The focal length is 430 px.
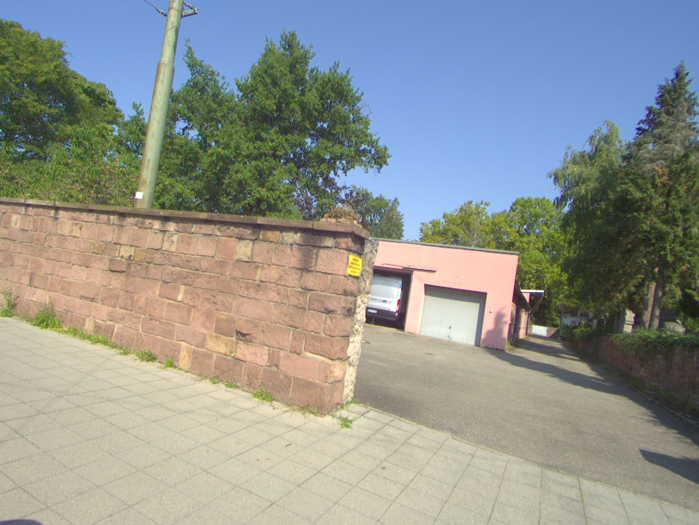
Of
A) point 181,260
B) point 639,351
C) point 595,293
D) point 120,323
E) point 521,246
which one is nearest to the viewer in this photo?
point 181,260

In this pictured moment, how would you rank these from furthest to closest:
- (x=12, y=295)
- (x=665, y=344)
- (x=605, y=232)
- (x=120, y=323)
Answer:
1. (x=605, y=232)
2. (x=665, y=344)
3. (x=12, y=295)
4. (x=120, y=323)

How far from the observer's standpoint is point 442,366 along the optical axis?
1033cm

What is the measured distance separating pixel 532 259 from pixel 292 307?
76465 millimetres

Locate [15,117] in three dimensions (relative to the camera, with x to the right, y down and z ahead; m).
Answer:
(-17.78, -7.38, 22.14)

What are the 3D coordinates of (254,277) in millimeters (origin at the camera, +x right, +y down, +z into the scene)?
(-1114, 172, 4986)

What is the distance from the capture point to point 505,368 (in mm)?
12667

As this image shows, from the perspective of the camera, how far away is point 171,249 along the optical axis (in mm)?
5625

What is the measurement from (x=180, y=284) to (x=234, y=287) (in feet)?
3.06

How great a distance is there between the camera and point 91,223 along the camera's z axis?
642 centimetres

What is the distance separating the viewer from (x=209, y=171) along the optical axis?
25.0m

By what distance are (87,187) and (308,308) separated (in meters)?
7.90

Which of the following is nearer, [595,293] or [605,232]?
[605,232]

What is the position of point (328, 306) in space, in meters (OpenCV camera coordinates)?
(-0.22, 0.44, 4.52)

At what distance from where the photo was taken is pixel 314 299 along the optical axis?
4.62m

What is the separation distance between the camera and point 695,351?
10116 millimetres

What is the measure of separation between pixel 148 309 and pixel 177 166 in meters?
21.8

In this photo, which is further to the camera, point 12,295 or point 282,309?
point 12,295

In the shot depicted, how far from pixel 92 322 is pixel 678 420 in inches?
397

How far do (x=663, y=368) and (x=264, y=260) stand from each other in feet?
41.0

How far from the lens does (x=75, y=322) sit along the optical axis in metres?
6.24

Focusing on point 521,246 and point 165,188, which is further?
point 521,246

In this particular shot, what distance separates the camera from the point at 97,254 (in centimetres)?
628
